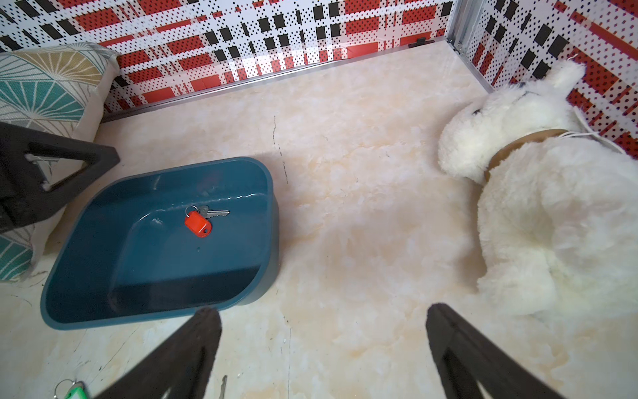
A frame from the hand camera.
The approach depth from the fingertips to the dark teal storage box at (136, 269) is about 0.164 metres.
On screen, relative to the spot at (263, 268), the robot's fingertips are lower.
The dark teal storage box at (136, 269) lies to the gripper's left.
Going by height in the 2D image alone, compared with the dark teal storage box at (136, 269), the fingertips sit lower.
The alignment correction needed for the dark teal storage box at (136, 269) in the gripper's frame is 0.252 metres to the left and 0.130 metres down.
